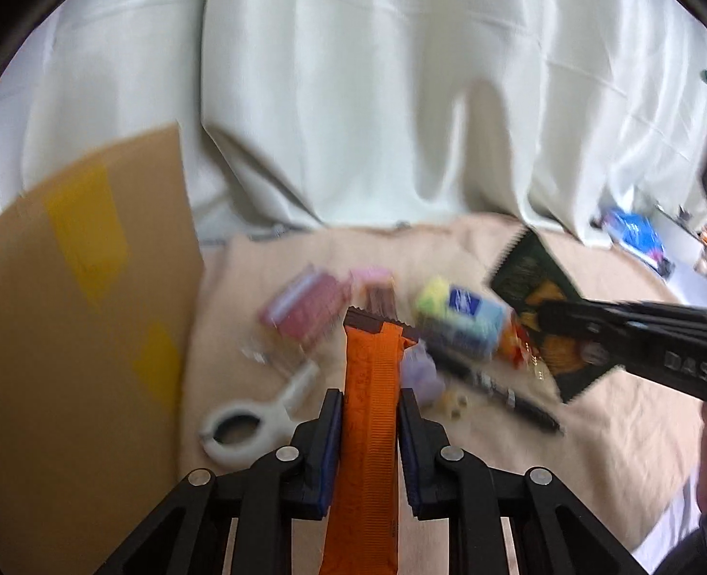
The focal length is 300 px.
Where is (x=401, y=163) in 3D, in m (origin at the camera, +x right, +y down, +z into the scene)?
(0.062, -0.169, 0.374)

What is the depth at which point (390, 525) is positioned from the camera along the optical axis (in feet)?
0.213

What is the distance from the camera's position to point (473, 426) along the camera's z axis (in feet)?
0.579

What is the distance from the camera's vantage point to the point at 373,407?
97mm

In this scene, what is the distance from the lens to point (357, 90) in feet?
0.953

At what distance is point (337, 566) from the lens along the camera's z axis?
56 mm

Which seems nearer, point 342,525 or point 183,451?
point 342,525

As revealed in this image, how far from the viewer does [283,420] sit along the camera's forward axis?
16.5 cm

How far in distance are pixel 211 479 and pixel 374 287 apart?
0.727ft

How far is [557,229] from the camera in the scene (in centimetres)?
41.9

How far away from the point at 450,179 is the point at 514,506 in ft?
1.372

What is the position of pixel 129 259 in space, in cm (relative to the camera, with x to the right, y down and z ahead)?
(-13.1, -2.0, 13.6)

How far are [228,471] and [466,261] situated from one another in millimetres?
316

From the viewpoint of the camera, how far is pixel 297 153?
0.317m

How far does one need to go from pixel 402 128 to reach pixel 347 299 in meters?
0.249

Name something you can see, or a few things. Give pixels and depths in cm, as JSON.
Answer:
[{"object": "cloth", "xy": [605, 455], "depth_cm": 13.9}]

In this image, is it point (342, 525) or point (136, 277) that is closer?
point (342, 525)

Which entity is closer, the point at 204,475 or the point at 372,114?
the point at 204,475
